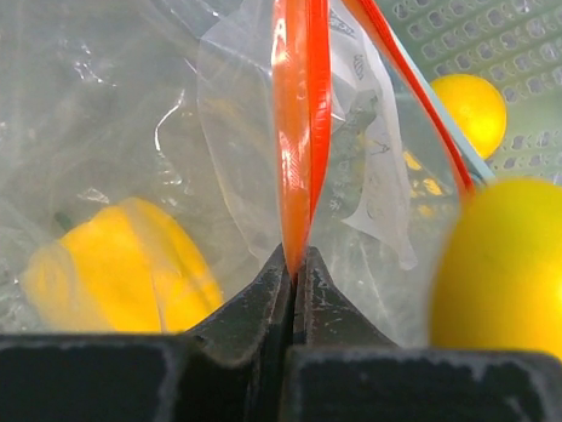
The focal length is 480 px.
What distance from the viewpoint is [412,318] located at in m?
0.41

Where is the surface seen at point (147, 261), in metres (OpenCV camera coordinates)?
(-0.069, 0.026, 0.252)

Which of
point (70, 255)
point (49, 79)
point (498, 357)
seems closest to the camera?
point (498, 357)

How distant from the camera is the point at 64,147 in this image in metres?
0.30

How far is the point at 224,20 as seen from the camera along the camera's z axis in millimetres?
351

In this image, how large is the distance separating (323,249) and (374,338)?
30.0cm

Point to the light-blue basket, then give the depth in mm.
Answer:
(539, 13), 347 mm

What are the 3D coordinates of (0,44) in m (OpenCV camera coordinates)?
(-0.163, -0.097, 0.286)

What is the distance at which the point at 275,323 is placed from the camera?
0.09m

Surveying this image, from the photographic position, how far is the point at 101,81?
1.017 ft

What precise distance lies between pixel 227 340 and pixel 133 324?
0.18 m

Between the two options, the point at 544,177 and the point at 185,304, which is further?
the point at 544,177

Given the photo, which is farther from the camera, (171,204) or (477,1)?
(477,1)

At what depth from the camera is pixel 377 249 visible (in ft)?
1.32

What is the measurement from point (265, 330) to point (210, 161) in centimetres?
26.5

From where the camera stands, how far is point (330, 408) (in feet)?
0.10

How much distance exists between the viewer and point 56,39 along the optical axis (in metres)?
0.30

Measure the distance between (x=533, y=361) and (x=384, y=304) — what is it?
1.255ft
